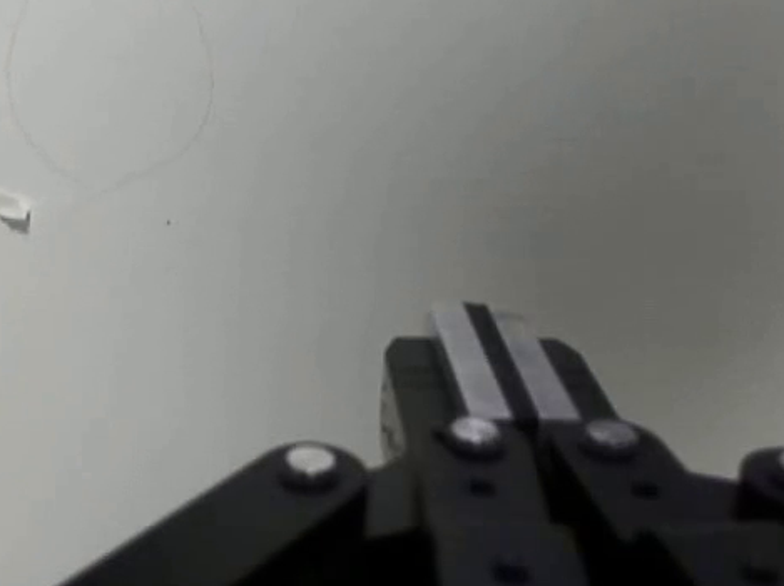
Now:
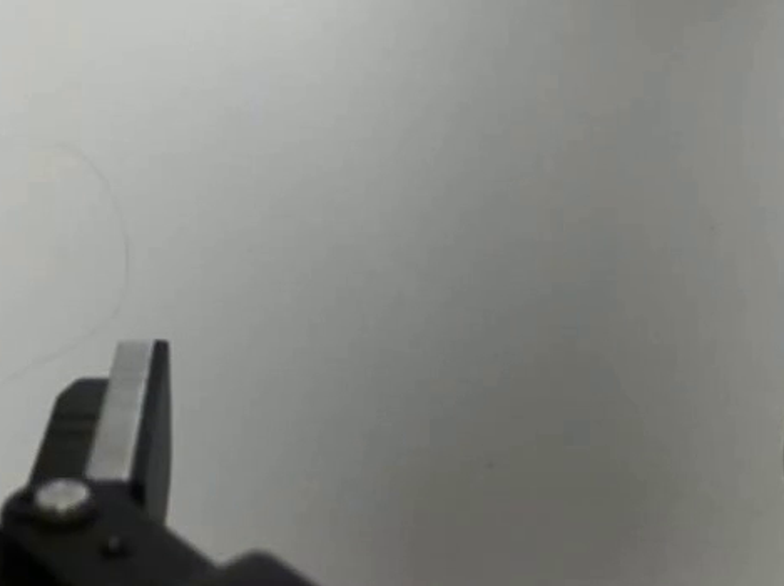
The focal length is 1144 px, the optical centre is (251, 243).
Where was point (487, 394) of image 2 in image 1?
[582, 232]
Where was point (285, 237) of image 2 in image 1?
[378, 63]
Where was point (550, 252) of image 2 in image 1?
[663, 86]
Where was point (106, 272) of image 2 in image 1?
[190, 95]
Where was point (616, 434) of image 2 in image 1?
[714, 278]
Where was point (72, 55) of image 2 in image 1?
out of view
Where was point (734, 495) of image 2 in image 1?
out of view
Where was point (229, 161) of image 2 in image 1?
out of view
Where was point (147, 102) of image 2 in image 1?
out of view
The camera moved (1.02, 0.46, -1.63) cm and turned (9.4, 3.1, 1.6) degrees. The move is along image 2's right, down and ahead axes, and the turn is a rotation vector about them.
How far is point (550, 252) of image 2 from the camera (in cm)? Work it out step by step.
Same point in image 1: (663, 86)
Lens distortion: small
Corrected for the turn = (663, 86) rotated by (-9.4, -3.1, -1.6) degrees = (589, 266)
Disparity in x = 589 - 550 = 39 px
Pixels from centre = 589 - 251 = 338 px
Depth = (focal length * move right - pixels from centre * move ahead) / disparity = (1144 * 1.02 - 338 * (-1.63)) / 39 = (1166.88 - (-550.94)) / 39 = 1717.82 / 39 = 44.0 cm
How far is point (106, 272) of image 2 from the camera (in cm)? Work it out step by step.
Same point in image 1: (190, 95)
Lens distortion: small
Corrected for the turn = (190, 95) rotated by (-9.4, -3.1, -1.6) degrees = (127, 286)
Disparity in x = 127 - 106 = 21 px
Pixels from centre = 127 - 251 = -124 px
Depth = (focal length * move right - pixels from centre * move ahead) / disparity = (1144 * 1.02 - (-124) * (-1.63)) / 21 = (1166.88 - 202.12) / 21 = 964.76 / 21 = 45.9 cm
